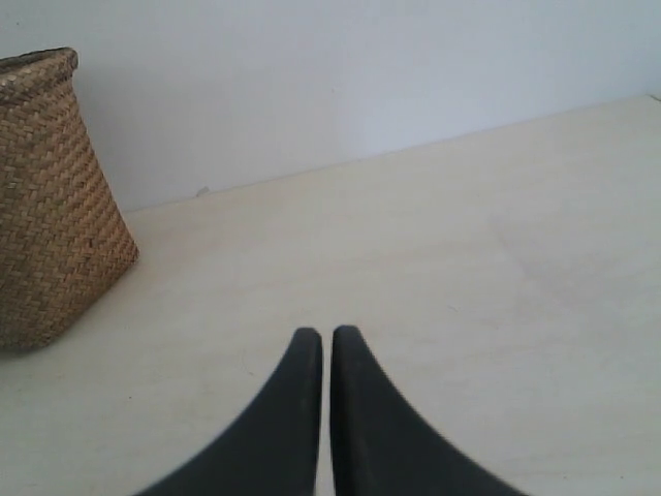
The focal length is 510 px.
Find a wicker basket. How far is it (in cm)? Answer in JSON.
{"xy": [67, 245], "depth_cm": 48.8}
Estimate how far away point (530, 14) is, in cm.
61.7
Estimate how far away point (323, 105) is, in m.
0.67
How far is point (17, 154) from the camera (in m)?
0.44
